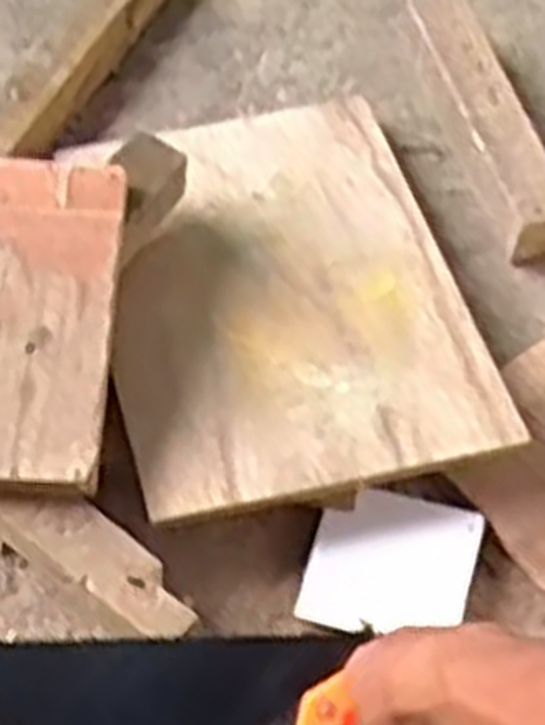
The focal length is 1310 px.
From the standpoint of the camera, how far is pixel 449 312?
890 mm

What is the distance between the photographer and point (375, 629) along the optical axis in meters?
0.77

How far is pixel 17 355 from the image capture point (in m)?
0.81

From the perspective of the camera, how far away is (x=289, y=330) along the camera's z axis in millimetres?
880

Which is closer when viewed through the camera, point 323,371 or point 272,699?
point 272,699

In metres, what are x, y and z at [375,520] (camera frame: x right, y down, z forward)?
(0.064, 0.098, 0.811)

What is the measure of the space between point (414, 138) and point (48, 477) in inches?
17.33

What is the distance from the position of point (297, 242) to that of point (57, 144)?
0.21 m

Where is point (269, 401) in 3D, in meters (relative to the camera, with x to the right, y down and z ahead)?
(-0.002, 0.025, 0.842)

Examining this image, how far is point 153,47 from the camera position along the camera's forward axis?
110.1cm

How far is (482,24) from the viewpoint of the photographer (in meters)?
1.09

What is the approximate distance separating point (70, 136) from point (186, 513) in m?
0.37

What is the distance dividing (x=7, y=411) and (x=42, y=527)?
7.4 cm

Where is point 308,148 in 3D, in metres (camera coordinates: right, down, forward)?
(0.025, -0.153, 0.990)

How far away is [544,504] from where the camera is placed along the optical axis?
32.62 inches

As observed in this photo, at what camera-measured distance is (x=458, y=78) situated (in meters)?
1.03

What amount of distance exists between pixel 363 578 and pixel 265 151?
351 mm

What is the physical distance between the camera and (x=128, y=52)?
3.560 ft

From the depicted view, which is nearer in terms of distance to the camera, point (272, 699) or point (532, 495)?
point (272, 699)

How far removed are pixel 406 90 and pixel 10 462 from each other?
0.47m
